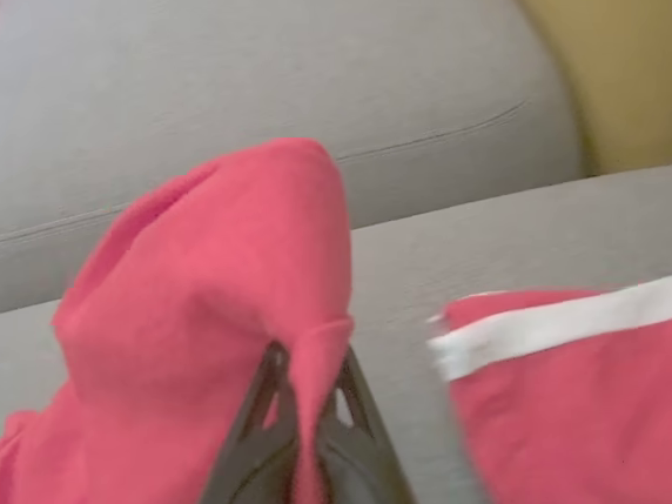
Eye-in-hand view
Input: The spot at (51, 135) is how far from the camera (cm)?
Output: 47.0 centimetres
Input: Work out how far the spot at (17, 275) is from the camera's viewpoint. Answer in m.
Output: 0.438 metres
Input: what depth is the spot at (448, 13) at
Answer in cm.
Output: 48.6 centimetres
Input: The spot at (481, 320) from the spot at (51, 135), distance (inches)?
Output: 16.1 inches
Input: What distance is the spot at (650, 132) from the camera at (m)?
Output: 0.410 metres
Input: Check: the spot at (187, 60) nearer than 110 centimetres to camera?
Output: Yes
